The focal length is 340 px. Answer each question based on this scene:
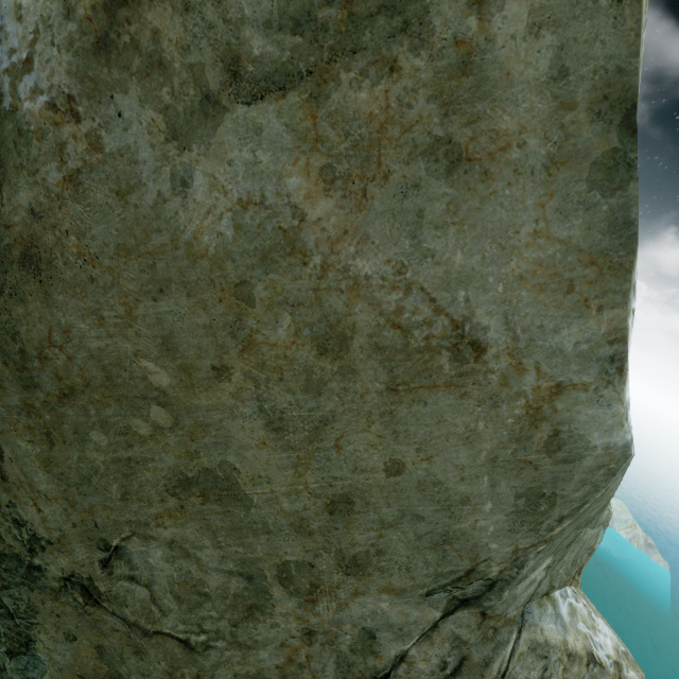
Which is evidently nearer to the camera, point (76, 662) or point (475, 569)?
point (475, 569)

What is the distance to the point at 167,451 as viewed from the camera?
1.31 m

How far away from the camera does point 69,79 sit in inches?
39.4

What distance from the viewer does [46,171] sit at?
108 cm

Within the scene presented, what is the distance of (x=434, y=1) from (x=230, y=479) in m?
1.66

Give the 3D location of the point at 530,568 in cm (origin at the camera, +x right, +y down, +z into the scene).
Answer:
(77, 92, 137)

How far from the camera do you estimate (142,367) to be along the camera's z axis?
1.22 metres

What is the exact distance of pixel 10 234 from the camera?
3.76ft

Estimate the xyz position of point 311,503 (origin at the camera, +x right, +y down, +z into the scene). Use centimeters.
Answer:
(-11, 62, 129)

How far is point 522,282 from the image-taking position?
104 cm

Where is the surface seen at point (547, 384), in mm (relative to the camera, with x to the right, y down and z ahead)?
(678, 147, 1104)

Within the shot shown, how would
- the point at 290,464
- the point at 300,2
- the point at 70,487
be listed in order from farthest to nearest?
the point at 70,487
the point at 290,464
the point at 300,2

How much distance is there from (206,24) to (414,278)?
920 millimetres

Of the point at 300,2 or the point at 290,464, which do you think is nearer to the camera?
the point at 300,2

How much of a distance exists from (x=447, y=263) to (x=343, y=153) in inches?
17.8

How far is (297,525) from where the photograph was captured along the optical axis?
132 cm

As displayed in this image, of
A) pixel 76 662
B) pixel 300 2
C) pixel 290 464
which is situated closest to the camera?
pixel 300 2

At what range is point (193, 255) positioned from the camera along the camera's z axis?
3.62ft

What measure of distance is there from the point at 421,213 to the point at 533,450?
2.89 ft

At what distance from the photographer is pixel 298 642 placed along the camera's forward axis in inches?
57.2

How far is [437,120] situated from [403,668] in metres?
2.07

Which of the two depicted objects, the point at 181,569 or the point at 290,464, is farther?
the point at 181,569

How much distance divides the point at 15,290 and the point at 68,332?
0.23 m
